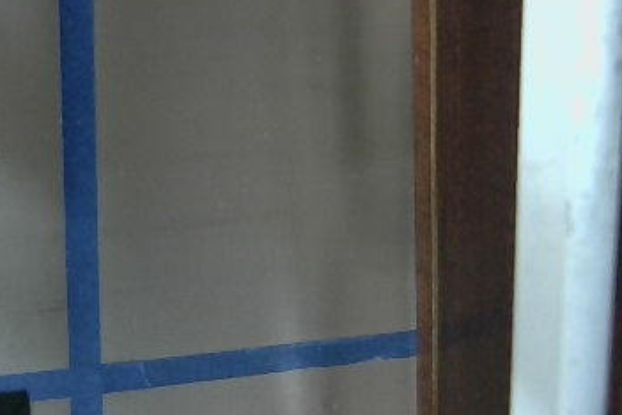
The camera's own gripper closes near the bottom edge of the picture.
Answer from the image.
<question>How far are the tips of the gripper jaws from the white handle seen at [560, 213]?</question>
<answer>My estimate: 6.6 cm.</answer>
